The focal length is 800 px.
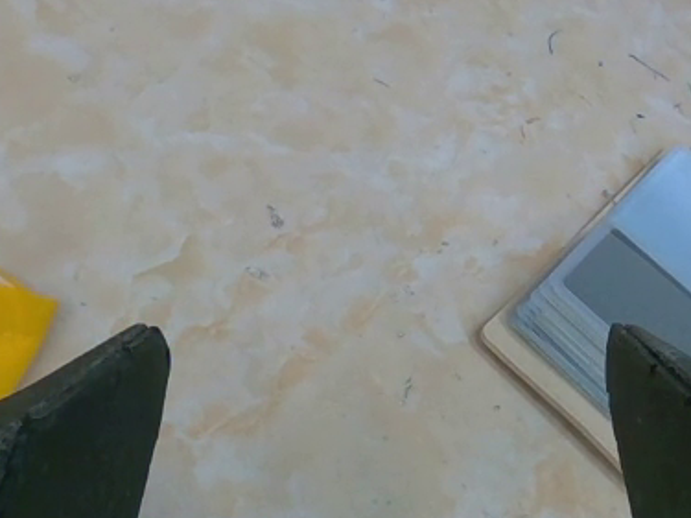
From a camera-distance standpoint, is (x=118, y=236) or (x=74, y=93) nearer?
(x=118, y=236)

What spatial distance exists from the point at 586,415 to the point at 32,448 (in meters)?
0.227

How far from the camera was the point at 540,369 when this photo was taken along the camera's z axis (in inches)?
11.40

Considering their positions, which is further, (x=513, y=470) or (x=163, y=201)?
(x=163, y=201)

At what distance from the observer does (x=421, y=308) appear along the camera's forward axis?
30.0 centimetres

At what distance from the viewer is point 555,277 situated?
0.296 meters

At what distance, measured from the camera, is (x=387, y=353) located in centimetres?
28.7

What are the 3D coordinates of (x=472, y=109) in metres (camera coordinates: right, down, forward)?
(0.058, -0.068, 0.360)

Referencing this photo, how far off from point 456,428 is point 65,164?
0.561 feet

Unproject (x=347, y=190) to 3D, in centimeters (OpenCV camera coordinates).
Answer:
(0.1, -2.7, 32.0)

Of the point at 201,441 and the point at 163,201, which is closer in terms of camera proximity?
the point at 201,441

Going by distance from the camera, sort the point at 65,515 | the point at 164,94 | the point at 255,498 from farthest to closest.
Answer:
the point at 164,94
the point at 255,498
the point at 65,515

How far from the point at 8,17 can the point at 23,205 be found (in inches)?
3.65

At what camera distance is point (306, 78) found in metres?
0.347

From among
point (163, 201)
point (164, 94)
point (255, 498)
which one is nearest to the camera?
point (255, 498)

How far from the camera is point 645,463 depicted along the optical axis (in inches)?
4.88

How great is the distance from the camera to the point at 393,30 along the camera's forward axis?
1.232 ft

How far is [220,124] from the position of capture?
323 mm

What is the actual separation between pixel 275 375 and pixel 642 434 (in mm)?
164

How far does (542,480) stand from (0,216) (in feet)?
0.685

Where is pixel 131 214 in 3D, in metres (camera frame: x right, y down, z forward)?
(-0.077, -0.016, 0.293)

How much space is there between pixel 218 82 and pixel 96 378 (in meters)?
0.237

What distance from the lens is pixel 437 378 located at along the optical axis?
286 mm
